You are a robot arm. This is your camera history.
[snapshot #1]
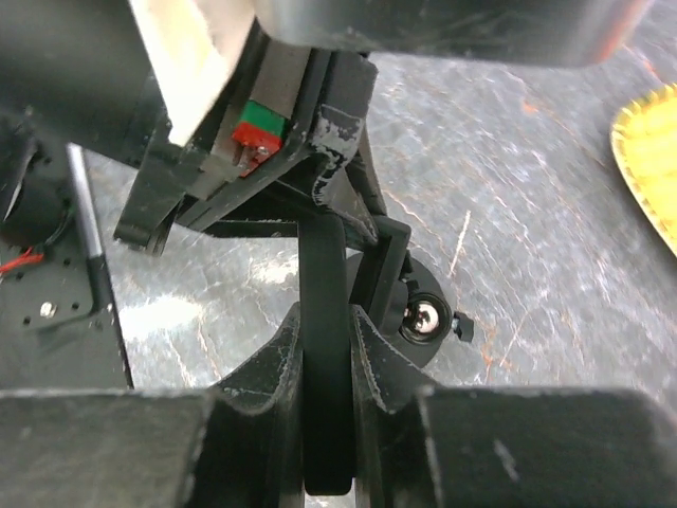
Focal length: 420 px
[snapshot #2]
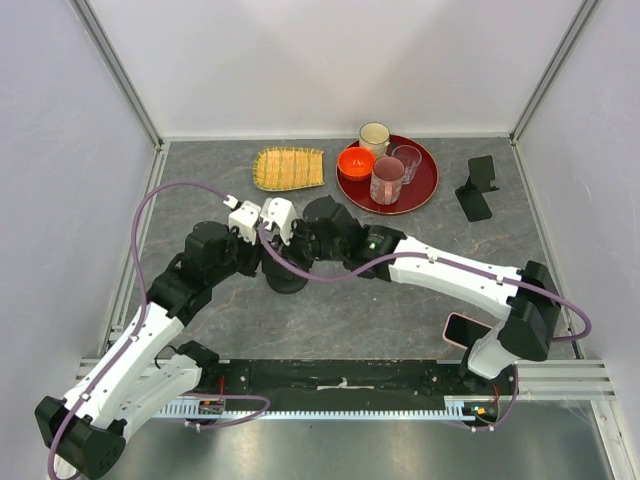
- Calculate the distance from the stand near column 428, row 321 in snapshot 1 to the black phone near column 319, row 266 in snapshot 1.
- 0.092 m.
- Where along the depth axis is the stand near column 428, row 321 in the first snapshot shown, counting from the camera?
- 0.191 m.
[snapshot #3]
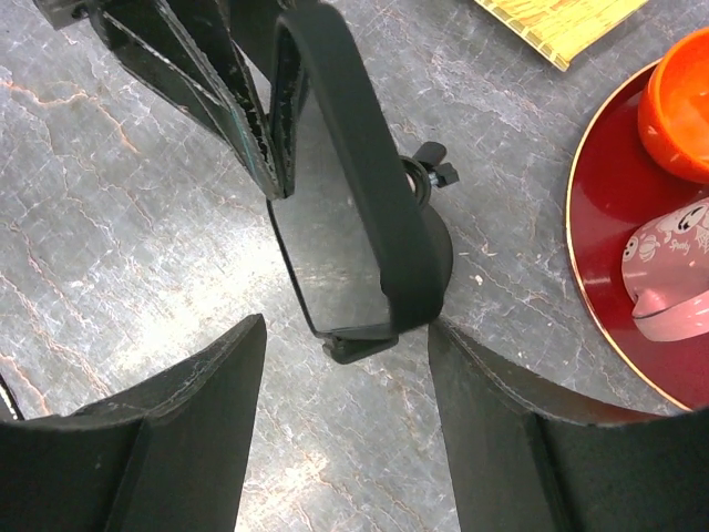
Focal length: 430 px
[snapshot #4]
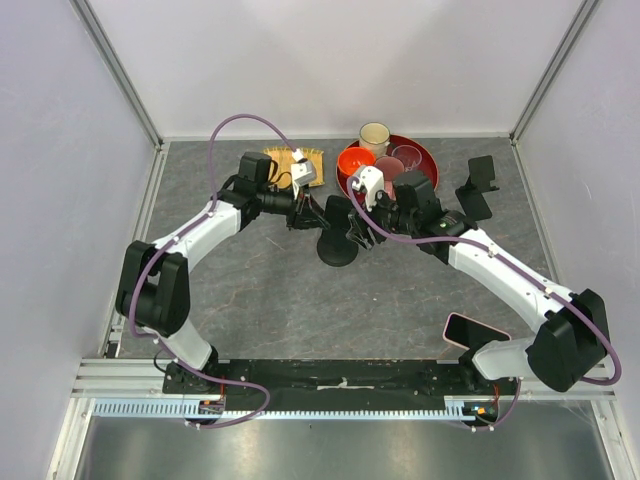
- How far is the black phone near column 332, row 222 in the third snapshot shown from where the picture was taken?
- 0.119 m.
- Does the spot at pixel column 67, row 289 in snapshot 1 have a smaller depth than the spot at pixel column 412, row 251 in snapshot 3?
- No.
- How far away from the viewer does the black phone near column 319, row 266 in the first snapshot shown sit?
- 0.117 m.
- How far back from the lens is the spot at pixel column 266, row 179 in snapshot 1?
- 0.089 m.
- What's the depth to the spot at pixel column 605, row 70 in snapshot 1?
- 0.437 m.
